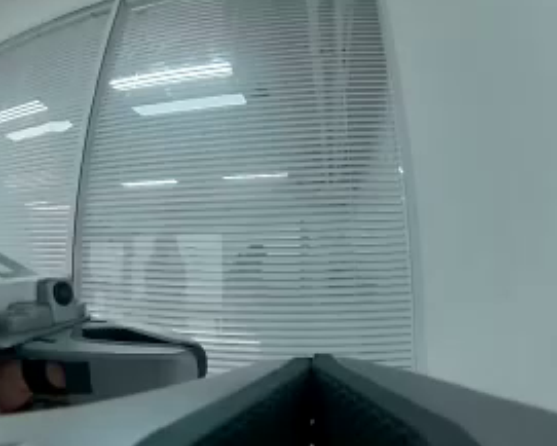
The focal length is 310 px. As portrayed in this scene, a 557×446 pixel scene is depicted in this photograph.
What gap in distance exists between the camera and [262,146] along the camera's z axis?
3.165ft

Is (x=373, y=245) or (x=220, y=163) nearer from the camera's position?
(x=373, y=245)

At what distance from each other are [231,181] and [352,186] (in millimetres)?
375

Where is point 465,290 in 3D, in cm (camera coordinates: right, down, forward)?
(53.7, 20.5, 79.8)

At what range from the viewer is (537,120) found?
2.008 ft

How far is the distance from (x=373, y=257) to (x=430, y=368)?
36.5 cm

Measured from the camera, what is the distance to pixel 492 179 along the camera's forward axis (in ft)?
2.703

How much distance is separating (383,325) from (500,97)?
31.01 inches

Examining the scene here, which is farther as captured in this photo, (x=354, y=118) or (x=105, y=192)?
(x=105, y=192)

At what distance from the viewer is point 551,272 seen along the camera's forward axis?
60.4 cm

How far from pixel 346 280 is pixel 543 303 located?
0.548 meters

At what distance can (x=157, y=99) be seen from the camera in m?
1.052

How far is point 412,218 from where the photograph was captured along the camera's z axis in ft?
2.800

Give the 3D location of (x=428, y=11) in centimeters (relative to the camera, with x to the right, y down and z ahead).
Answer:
(54.9, -79.3, 92.7)

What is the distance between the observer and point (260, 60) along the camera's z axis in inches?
39.76

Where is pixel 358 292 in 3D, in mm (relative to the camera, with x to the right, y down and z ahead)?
(227, 203, 861)

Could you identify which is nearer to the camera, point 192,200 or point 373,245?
point 373,245

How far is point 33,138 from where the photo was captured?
1127 mm

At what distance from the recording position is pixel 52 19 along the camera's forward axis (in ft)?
3.990

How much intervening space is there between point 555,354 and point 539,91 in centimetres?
67.3

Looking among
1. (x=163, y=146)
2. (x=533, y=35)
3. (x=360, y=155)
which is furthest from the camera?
(x=163, y=146)

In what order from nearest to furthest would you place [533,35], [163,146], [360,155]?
[533,35], [360,155], [163,146]

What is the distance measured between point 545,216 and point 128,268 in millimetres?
1231
